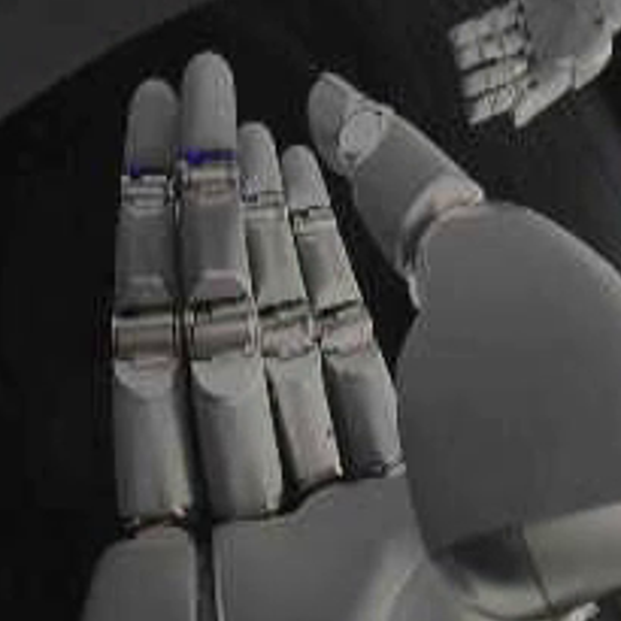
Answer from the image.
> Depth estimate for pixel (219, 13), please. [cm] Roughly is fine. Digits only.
68
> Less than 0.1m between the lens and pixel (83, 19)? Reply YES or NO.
NO
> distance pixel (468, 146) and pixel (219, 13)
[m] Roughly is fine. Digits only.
0.74
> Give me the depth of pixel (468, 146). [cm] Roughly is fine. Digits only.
107
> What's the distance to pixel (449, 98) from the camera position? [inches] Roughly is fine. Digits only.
42
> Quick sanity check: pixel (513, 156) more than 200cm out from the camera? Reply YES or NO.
NO
